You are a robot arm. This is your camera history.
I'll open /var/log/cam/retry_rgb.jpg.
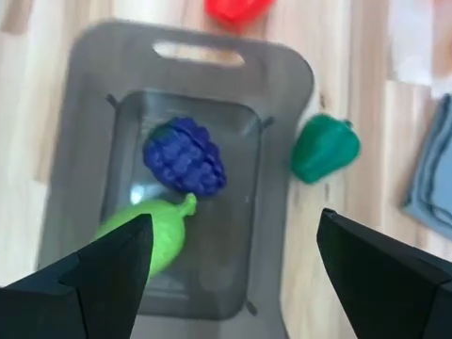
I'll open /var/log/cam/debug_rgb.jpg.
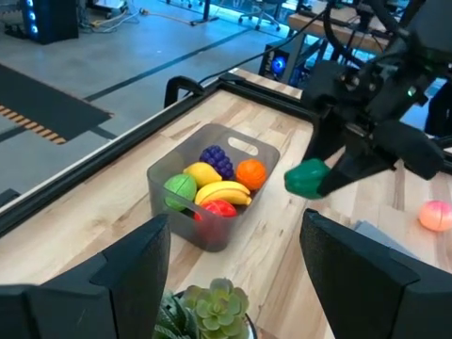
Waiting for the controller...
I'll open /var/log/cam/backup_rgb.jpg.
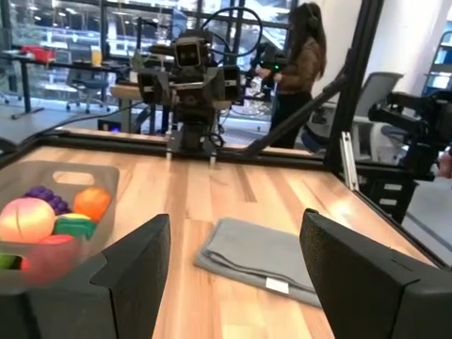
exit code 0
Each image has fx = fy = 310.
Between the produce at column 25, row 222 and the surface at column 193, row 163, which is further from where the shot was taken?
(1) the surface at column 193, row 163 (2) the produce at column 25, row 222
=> (1) the surface at column 193, row 163
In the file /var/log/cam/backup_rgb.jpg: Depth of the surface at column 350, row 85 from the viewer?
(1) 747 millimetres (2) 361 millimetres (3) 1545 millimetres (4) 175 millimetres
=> (1) 747 millimetres
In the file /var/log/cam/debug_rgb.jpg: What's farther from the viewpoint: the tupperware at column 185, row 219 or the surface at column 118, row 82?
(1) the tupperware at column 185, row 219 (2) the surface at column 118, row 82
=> (2) the surface at column 118, row 82
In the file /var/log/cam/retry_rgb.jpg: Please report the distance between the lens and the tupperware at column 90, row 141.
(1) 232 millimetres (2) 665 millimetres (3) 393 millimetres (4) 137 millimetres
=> (1) 232 millimetres
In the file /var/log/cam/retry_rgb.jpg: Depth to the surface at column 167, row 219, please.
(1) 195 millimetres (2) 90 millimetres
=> (1) 195 millimetres
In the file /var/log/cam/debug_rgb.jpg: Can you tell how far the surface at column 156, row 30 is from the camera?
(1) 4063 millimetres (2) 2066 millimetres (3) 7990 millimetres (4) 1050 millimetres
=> (1) 4063 millimetres
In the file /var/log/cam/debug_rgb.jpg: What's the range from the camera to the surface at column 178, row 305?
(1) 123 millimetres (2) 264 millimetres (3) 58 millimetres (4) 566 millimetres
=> (2) 264 millimetres
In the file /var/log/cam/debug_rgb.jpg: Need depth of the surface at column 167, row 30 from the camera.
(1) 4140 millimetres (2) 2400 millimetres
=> (1) 4140 millimetres
